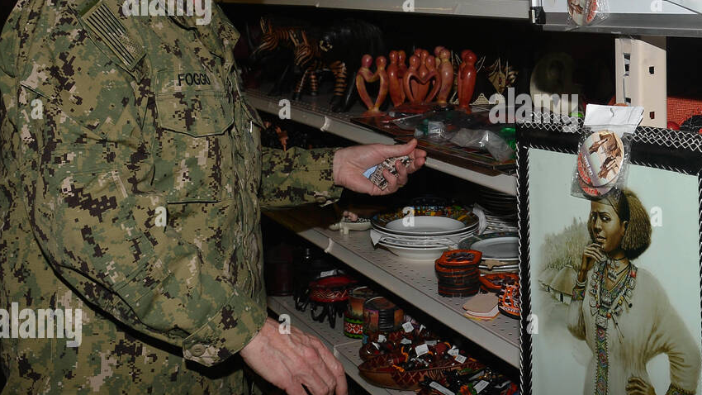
I'm about to grab the uniform sleeve located at x=111, y=196. How wide is it? (Unit: feet)
about 0.6 ft
